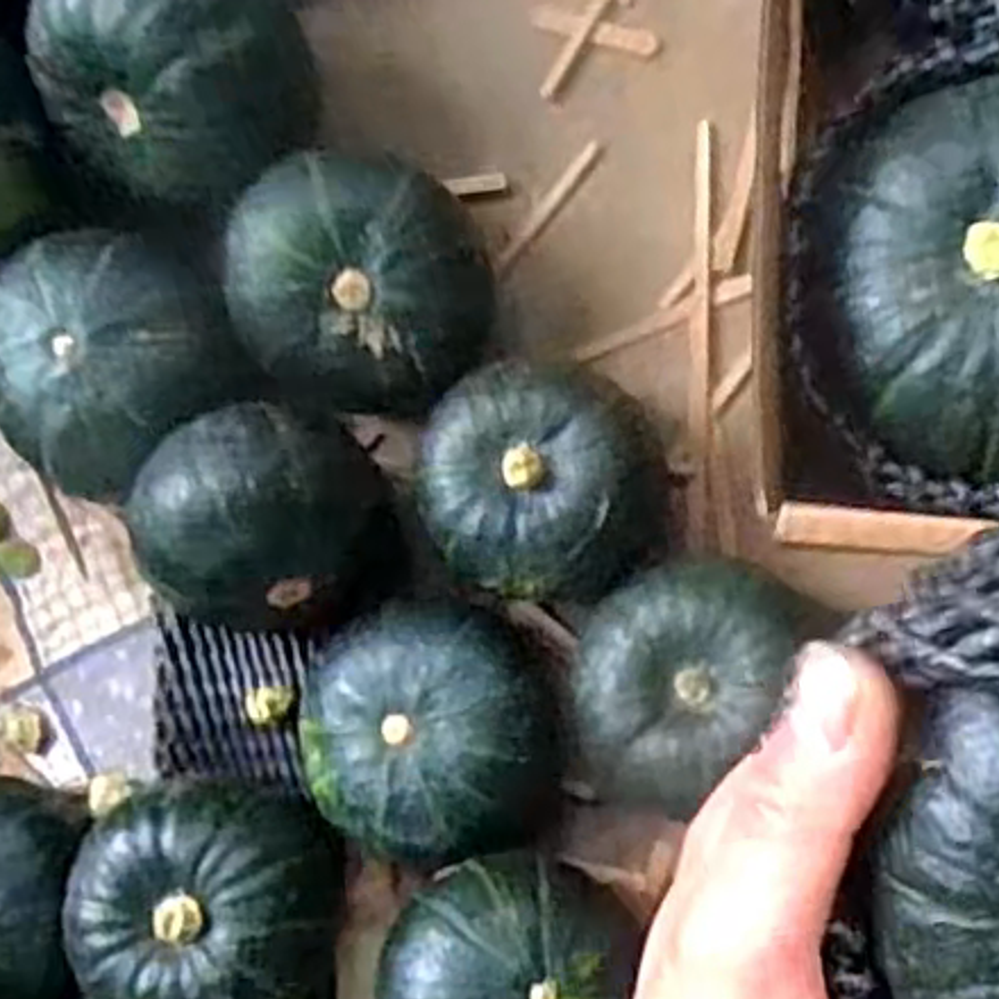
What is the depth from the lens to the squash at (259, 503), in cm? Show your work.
Edges: (122, 516), (395, 516)
Physical size across the view ~ 9.6 cm
Apparent size = 395 - 122 = 273 px
Focal length ~ 1340 px
Depth = focal length * physical size / apparent size = 1340 * 9.6 / 273 = 47.1 cm
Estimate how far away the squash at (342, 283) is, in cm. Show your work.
Edges: (221, 281), (494, 281)
Physical size across the view ~ 9.7 cm
Apparent size = 494 - 221 = 273 px
Depth = focal length * physical size / apparent size = 1340 * 9.7 / 273 = 47.6 cm
